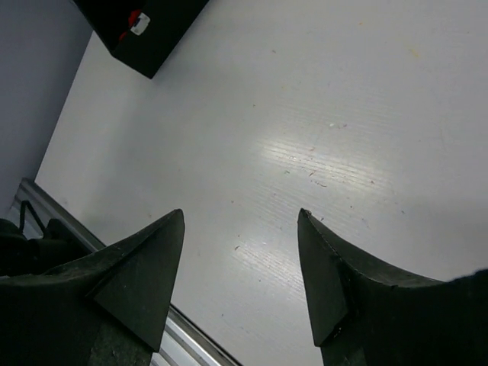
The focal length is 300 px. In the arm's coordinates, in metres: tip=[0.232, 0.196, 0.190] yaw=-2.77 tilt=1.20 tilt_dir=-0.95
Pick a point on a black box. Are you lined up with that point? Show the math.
Black box: pixel (163, 22)
Where the gripper would land if lowered vertically: (344, 239)
Offset right in the image ≈ -0.231 m
Offset up in the image ≈ 0.328 m
Image right, in the arm's axes = (cos(yaw), sin(yaw)) = (cos(-2.77), sin(-2.77)) = (-0.932, -0.363)
Image up, in the arm's axes = (-sin(yaw), cos(yaw)) = (0.363, -0.932)
Move = offset right · image right + offset up · image up = -0.231 · (-0.932, -0.363) + 0.328 · (0.363, -0.932) = (0.334, -0.222) m
New position = tip + move = (0.232, 0.196) + (0.334, -0.222) = (0.566, -0.026) m
Length of the move = √(0.334² + (-0.222)²) = 0.401 m
Lined up (within 0.02 m)? 0.401 ≥ 0.02, so no
